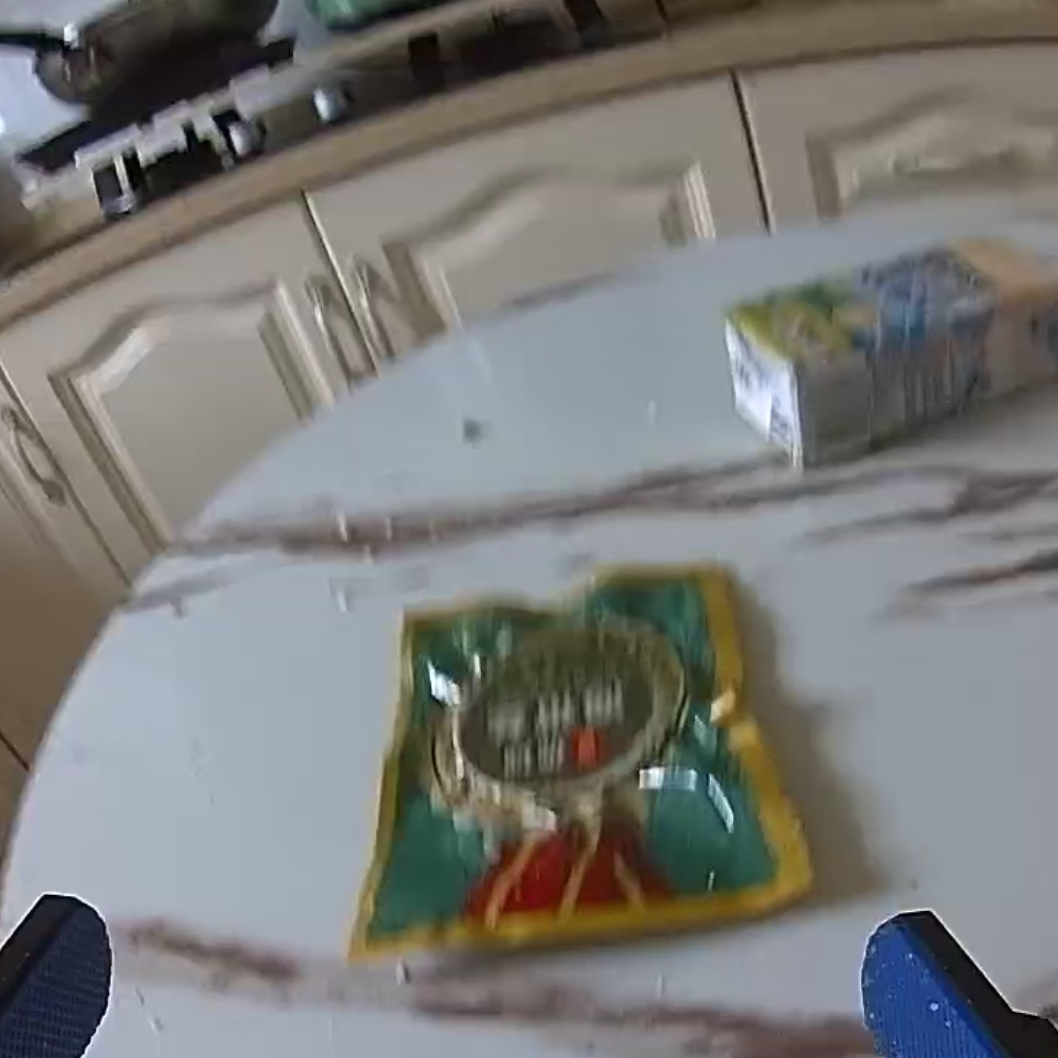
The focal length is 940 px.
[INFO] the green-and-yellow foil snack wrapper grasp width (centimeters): 9.7
